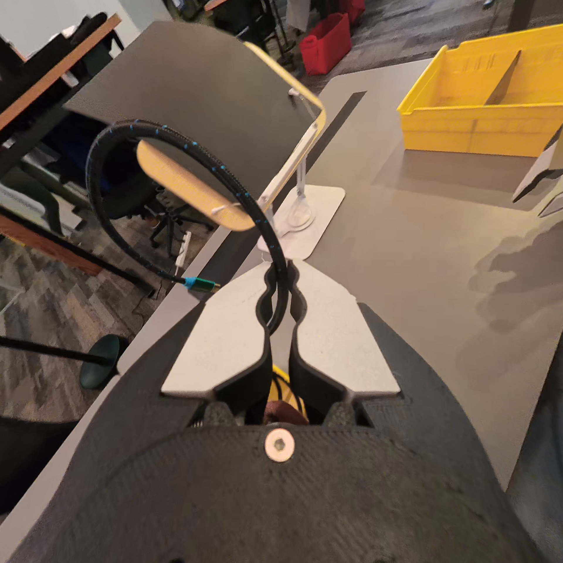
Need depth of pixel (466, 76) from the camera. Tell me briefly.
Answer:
Pixel (466, 76) has a depth from the camera of 542 mm.
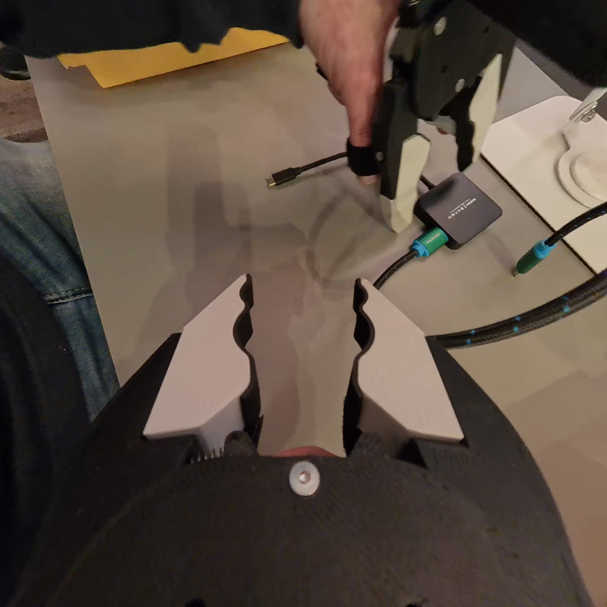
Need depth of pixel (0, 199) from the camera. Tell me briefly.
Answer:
Pixel (0, 199) has a depth from the camera of 247 mm.
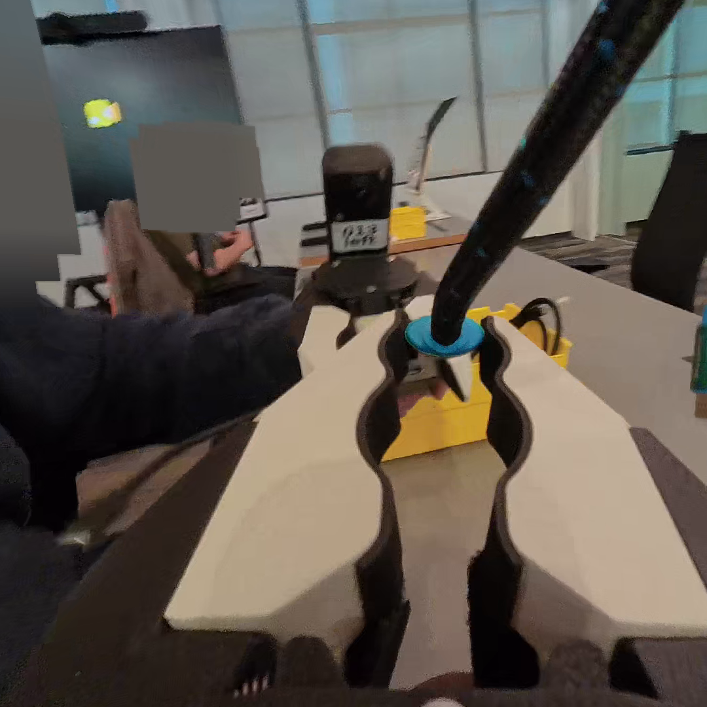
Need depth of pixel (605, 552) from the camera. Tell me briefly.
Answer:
Pixel (605, 552) has a depth from the camera of 66 mm.
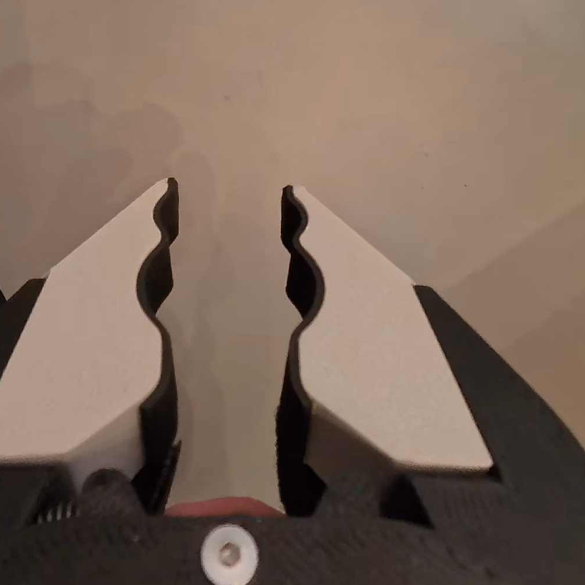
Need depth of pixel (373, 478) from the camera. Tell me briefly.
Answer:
Pixel (373, 478) has a depth from the camera of 70 mm.
